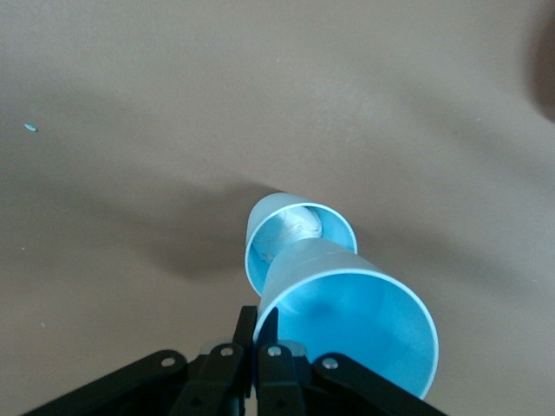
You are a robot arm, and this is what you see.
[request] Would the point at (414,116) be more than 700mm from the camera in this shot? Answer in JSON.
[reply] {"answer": false}
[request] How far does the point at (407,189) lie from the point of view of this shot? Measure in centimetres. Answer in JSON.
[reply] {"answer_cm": 31.3}
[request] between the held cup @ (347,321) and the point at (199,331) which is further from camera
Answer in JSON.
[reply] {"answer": "point at (199,331)"}
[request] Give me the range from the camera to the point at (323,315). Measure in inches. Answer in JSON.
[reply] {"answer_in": 8.4}
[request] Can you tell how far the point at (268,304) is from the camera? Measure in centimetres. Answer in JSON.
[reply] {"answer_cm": 13.3}
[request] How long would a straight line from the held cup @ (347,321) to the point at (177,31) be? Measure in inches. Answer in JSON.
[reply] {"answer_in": 9.2}
